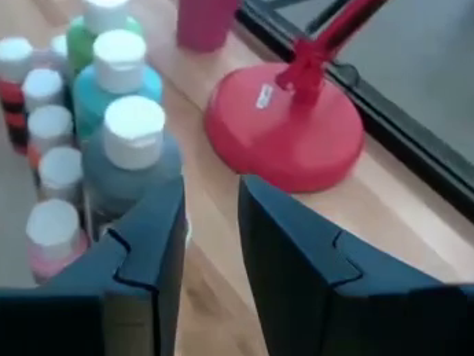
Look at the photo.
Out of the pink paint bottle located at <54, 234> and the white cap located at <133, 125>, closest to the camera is the white cap.
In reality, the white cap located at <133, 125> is 2.6 centimetres wide.
